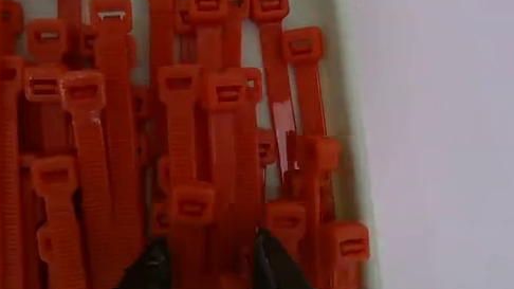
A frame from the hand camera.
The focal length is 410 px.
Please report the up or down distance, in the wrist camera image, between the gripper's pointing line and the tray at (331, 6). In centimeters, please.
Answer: 5.0 centimetres up
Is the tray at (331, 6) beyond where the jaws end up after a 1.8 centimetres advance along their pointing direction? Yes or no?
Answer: yes
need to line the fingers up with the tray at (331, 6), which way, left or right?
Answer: right
